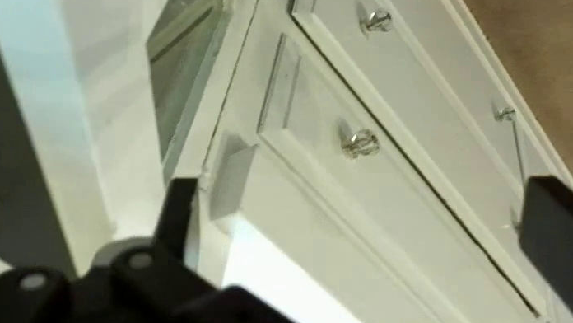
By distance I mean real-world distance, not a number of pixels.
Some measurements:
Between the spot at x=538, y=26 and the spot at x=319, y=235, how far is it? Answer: 92.4 cm
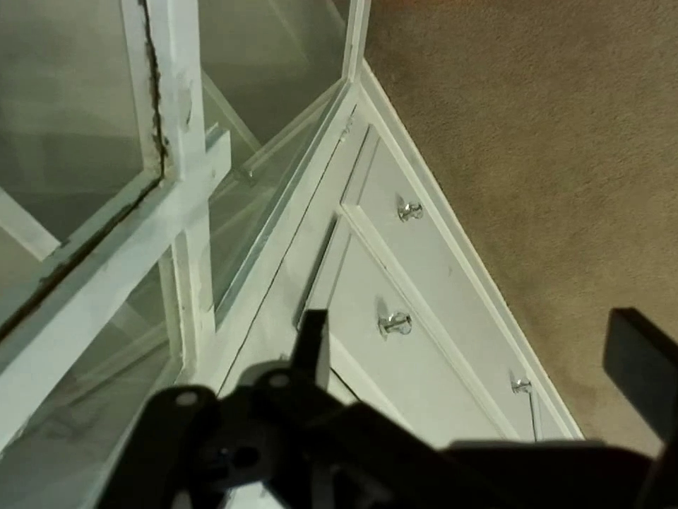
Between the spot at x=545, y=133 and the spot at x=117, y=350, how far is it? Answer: 80.3 cm
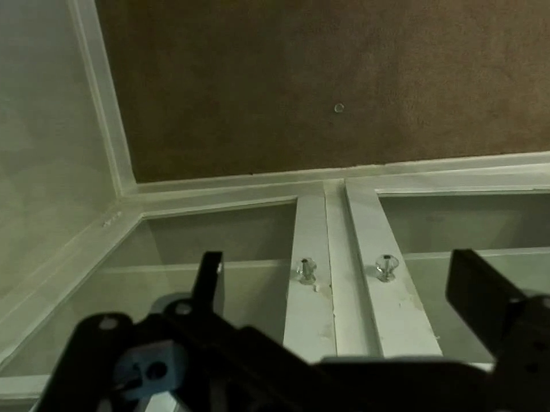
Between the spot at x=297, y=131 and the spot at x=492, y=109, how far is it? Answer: 45.0 cm
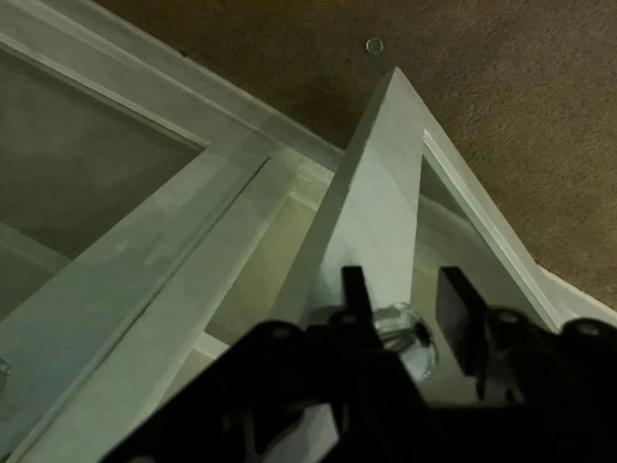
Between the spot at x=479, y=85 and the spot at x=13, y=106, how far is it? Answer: 63.4 cm
